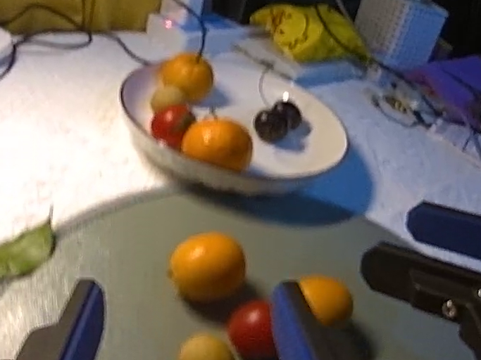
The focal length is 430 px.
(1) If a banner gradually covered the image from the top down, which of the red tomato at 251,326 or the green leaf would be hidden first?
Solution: The green leaf
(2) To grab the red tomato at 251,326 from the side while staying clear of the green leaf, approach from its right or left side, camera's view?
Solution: Right
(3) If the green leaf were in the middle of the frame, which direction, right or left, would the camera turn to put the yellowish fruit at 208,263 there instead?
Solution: Right
